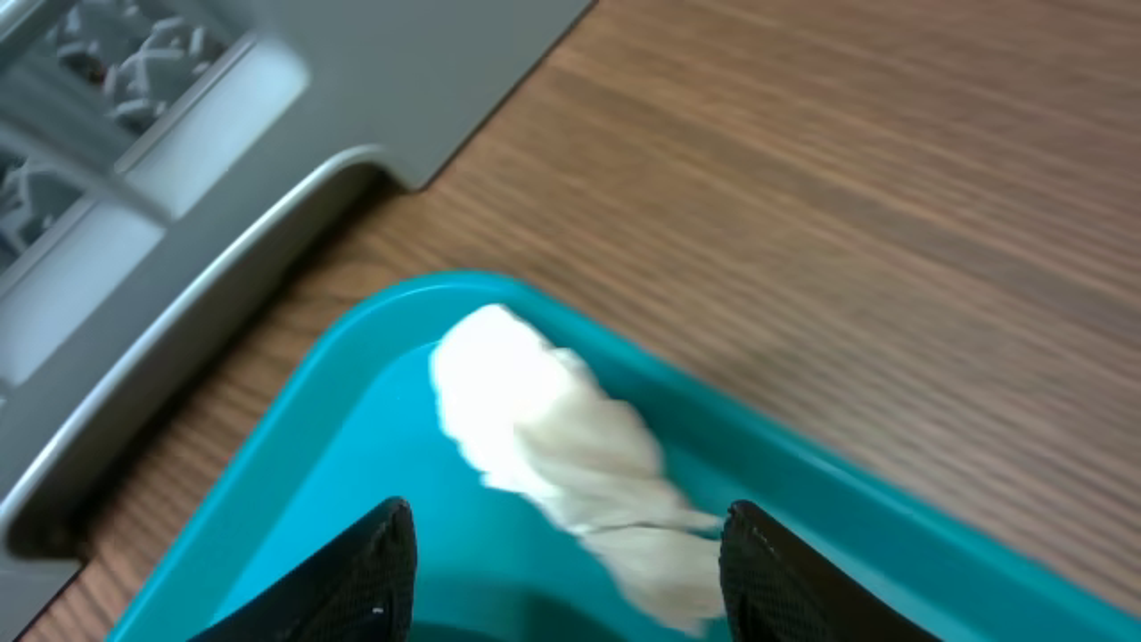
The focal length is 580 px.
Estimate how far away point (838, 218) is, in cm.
16.6
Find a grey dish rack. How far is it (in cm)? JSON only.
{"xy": [207, 116], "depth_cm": 13.9}
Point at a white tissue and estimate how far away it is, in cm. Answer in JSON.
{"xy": [557, 443], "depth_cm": 13.2}
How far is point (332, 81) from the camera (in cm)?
15.1
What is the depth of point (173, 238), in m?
0.143
